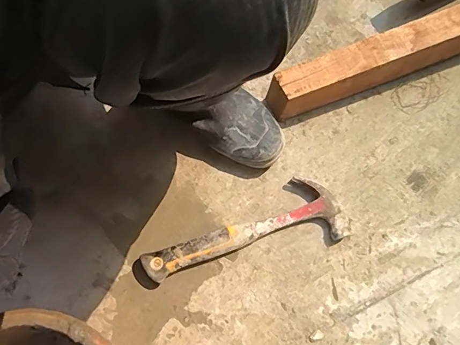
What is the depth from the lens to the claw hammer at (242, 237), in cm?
52.8
